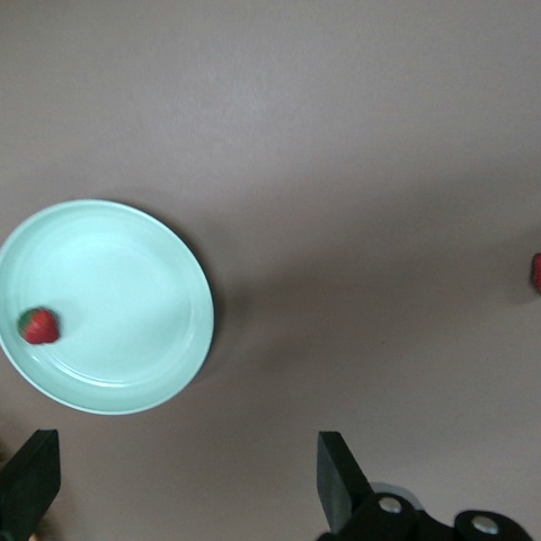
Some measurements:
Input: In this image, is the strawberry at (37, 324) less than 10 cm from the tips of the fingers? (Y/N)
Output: N
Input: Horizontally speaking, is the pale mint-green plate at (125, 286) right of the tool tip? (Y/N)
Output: N
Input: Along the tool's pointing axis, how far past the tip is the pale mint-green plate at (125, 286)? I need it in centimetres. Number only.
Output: 23.1
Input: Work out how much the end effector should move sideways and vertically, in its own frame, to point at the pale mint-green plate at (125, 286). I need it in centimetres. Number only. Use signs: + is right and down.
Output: [-7.2, -3.2]
